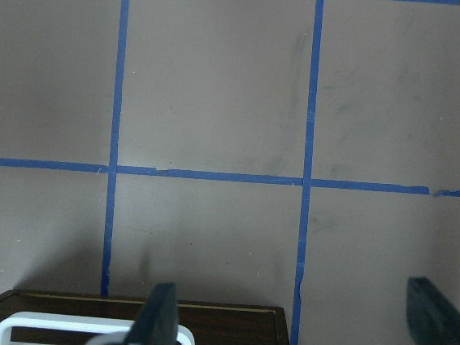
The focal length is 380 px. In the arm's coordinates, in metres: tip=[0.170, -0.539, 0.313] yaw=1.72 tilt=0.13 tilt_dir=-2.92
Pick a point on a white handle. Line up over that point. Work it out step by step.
White handle: at (21, 320)
Spot straight below the gripper: (274, 206)
Error right in the picture ≈ -0.215 m
Error up in the picture ≈ -0.073 m
Picture right, in the arm's axes = (cos(yaw), sin(yaw)) = (cos(1.72), sin(1.72)) = (-0.149, 0.989)
Picture up, in the arm's axes = (-sin(yaw), cos(yaw)) = (-0.989, -0.149)
Move = error right × picture right + error up × picture up = -0.215 × (-0.149, 0.989) + (-0.073) × (-0.989, -0.149) = (0.104, -0.202) m
Target = tip + move = (0.170, -0.539) + (0.104, -0.202) = (0.274, -0.741) m
Length of the move = √(0.104² + (-0.202)²) = 0.227 m
Lined up already (within 0.02 m)? 0.227 ≥ 0.02, so no
